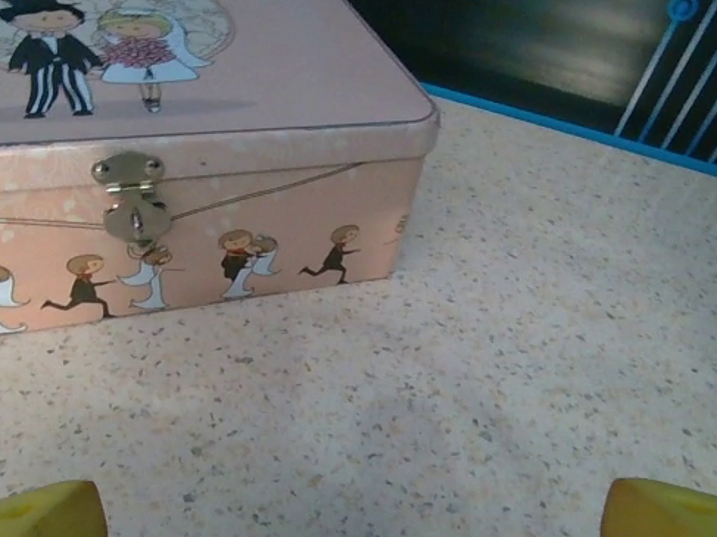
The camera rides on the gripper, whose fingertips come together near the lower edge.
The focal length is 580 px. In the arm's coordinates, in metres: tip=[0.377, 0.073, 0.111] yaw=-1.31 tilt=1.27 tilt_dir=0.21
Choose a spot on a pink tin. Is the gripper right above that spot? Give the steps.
Pink tin: pixel (111, 137)
Where the gripper would land: below the image
Gap right in the image ≈ -0.076 m
Gap up in the image ≈ 0.127 m
Image right, in the arm's axes = (cos(yaw), sin(yaw)) = (cos(-1.31), sin(-1.31)) = (0.258, -0.966)
Image up, in the arm's axes = (-sin(yaw), cos(yaw)) = (0.966, 0.258)
Move = gap right · image right + gap up · image up = -0.076 · (0.258, -0.966) + 0.127 · (0.966, 0.258) = (0.103, 0.106) m
Goal = tip + move = (0.377, 0.073) + (0.103, 0.106) = (0.480, 0.179) m
Distance to move = √(0.103² + 0.106²) = 0.148 m
Lined up (within 0.02 m)? 0.148 ≥ 0.02, so no
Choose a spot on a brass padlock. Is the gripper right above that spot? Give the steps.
Brass padlock: pixel (130, 174)
Where the gripper would land: below the image
Gap right in the image ≈ -0.070 m
Gap up in the image ≈ 0.123 m
Image right, in the arm's axes = (cos(yaw), sin(yaw)) = (cos(-1.31), sin(-1.31)) = (0.258, -0.966)
Image up, in the arm's axes = (-sin(yaw), cos(yaw)) = (0.966, 0.258)
Move = gap right · image right + gap up · image up = -0.070 · (0.258, -0.966) + 0.123 · (0.966, 0.258) = (0.101, 0.099) m
Goal = tip + move = (0.377, 0.073) + (0.101, 0.099) = (0.478, 0.172) m
Distance to move = √(0.101² + 0.099²) = 0.141 m
Lined up (within 0.02 m)? 0.141 ≥ 0.02, so no
